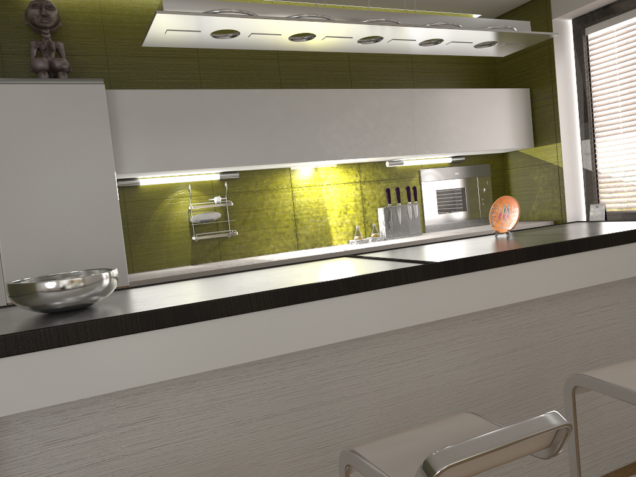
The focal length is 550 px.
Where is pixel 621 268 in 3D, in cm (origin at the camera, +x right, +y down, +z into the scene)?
(125, 12, 227)

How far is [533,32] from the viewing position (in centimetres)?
228

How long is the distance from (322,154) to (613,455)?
217 cm

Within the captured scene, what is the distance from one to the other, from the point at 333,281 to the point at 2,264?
5.52ft

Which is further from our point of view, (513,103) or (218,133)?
(513,103)

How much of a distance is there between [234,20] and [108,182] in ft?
4.15

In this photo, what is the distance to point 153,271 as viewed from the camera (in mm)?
3206

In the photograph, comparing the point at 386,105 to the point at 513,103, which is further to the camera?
the point at 513,103

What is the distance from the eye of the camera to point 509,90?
13.0 ft

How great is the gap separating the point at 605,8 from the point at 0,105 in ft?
11.9

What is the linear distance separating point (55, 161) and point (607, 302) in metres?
2.65

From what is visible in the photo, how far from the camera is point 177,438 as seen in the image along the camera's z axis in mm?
1710

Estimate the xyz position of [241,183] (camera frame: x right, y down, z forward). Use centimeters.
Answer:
(-48, -35, 346)

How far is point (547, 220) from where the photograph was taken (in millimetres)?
4044

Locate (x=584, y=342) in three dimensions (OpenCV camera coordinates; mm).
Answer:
(1198, 467, 2475)

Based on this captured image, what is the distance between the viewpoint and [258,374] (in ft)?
5.98

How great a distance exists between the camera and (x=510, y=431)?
3.84 ft

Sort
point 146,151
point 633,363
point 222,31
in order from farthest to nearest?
point 222,31 → point 146,151 → point 633,363

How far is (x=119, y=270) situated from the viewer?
8.91ft

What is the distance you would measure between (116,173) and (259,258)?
953 millimetres

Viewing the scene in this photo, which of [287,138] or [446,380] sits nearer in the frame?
[446,380]

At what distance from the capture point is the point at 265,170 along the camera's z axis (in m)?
3.52

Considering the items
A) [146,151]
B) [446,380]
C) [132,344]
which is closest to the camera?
[132,344]
